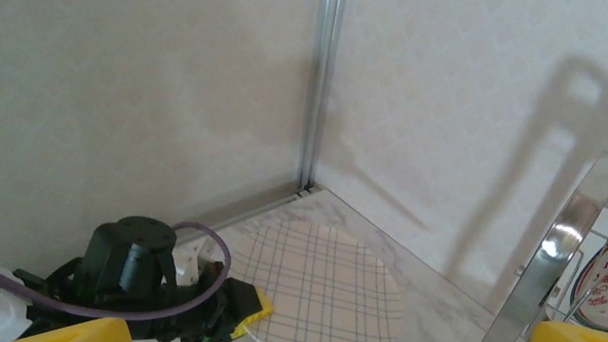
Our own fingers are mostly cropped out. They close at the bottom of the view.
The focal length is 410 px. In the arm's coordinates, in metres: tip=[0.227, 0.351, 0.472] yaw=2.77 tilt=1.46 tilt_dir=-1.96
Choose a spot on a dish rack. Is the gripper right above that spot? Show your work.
Dish rack: pixel (555, 274)
Where the gripper would land: below the image
Gap right in the image ≈ 0.164 m
Gap up in the image ≈ 0.139 m
Image right, in the arm's axes = (cos(yaw), sin(yaw)) = (cos(2.77), sin(2.77)) = (-0.932, 0.363)
Image up, in the arm's axes = (-sin(yaw), cos(yaw)) = (-0.363, -0.932)
Move = gap right × image right + gap up × image up = 0.164 × (-0.932, 0.363) + 0.139 × (-0.363, -0.932) = (-0.203, -0.070) m
New position = tip + move = (0.227, 0.351) + (-0.203, -0.070) = (0.024, 0.281) m
Length of the move = √((-0.203)² + (-0.070)²) = 0.215 m
Lined up (within 0.02 m)? 0.215 ≥ 0.02, so no
